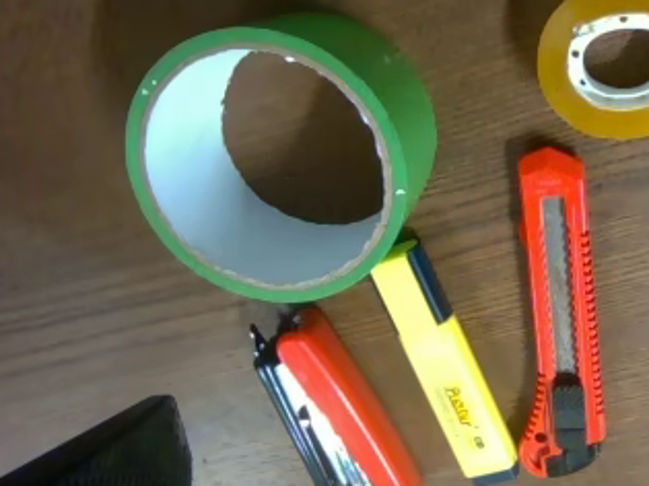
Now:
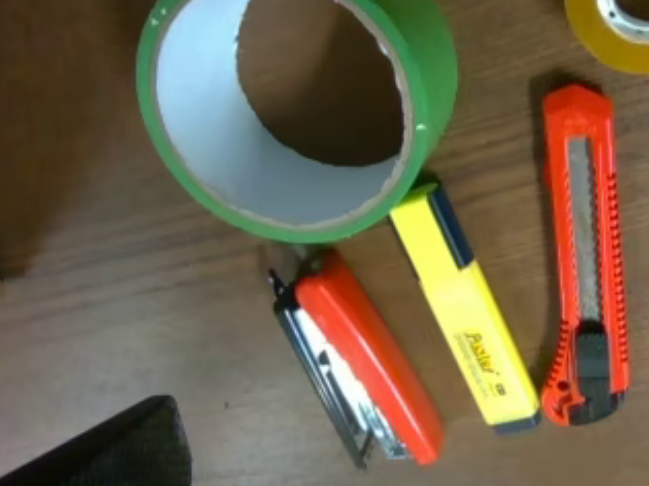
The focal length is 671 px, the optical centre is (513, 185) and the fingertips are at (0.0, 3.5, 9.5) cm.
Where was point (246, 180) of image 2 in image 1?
[230, 241]
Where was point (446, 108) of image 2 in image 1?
[424, 169]
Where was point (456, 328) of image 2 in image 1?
[435, 382]
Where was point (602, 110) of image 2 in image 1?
[575, 171]
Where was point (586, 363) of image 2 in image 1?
[562, 415]
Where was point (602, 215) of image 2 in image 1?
[576, 271]
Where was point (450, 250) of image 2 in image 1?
[429, 306]
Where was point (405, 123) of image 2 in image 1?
[385, 188]
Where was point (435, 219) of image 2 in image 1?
[415, 276]
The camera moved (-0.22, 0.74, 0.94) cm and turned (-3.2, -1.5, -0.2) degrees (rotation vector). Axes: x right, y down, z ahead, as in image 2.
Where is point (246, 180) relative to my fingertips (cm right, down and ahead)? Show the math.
Match in image 1: (230, 241)
Lens distortion: small
With the camera's turn undone = (230, 241) rotated by (3.2, 1.5, 0.2) degrees = (251, 202)
Parallax in y = 202 - 180 = 22 px
Pixels from centre = 202 - 185 = 17 px
Depth = (focal length * move down - pixels from centre * move ahead) / parallax = (671 * 0.74 - 17 * 0.94) / 22 = (496.54 - 15.98) / 22 = 480.56 / 22 = 21.8 cm
Right of the camera = (x - centre x) * depth / focal length = (246 - 513) * 21.8 / 671 = -8.7 cm
Down from the camera = (y - centre y) * depth / focal length = (180 - 185) * 21.8 / 671 = -0.2 cm
From the fingertips = (right, down, depth) - fingertips = (-8.7, -0.2, 21.8) - (0.0, 3.5, 9.5) = (-8.7, -3.7, 12.3) cm
Would the fingertips close on that exact spot? no
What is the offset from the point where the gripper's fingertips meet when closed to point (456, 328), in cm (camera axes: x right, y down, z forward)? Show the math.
Match in image 1: (435, 382)
Lens distortion: small
With the camera's turn undone = (435, 382) rotated by (3.2, 1.5, 0.2) degrees = (453, 341)
Parallax in y = 341 - 328 = 13 px
Pixels from centre = 341 - 185 = 156 px
Depth = (focal length * move down - pixels from centre * move ahead) / parallax = (671 * 0.74 - 156 * 0.94) / 13 = (496.54 - 146.64) / 13 = 349.9 / 13 = 26.9 cm
Right of the camera = (x - centre x) * depth / focal length = (456 - 513) * 26.9 / 671 = -2.3 cm
Down from the camera = (y - centre y) * depth / focal length = (328 - 185) * 26.9 / 671 = 5.7 cm
From the fingertips = (right, down, depth) - fingertips = (-2.3, 5.7, 26.9) - (0.0, 3.5, 9.5) = (-2.3, 2.2, 17.4) cm
Would the fingertips close on that exact spot? no
